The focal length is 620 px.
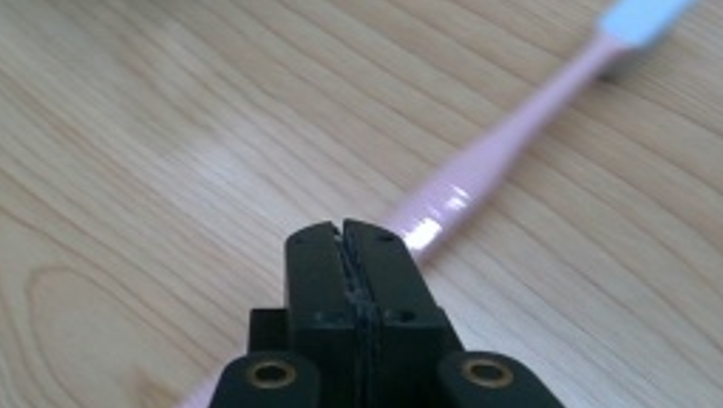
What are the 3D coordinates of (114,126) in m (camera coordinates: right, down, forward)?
(-0.069, -0.022, 0.165)

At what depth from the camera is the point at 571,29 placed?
176mm

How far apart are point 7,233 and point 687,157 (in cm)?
16.9

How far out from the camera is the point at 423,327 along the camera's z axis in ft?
0.25

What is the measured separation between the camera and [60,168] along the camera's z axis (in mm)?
159

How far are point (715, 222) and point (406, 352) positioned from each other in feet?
0.34

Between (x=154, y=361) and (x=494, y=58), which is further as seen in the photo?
(x=494, y=58)

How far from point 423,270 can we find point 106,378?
0.08m

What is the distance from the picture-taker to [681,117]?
0.16 m

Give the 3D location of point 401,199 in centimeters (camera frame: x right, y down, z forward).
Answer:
(0.9, -0.1, 15.2)

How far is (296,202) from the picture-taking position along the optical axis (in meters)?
0.15

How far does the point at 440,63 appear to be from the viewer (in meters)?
0.17

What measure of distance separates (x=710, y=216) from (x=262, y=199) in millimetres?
103

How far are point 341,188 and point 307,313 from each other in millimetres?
79

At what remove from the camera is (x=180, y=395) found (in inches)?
5.10

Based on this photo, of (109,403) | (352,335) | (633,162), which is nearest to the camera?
(352,335)

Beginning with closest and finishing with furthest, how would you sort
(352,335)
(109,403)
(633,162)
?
1. (352,335)
2. (109,403)
3. (633,162)

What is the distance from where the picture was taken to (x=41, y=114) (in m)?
0.17

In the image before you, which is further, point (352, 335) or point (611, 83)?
point (611, 83)

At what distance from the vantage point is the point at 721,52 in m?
0.17

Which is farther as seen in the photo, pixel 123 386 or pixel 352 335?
pixel 123 386

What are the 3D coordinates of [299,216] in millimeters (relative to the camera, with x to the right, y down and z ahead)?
(-16, 3, 151)

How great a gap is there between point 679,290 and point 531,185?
1.50 inches
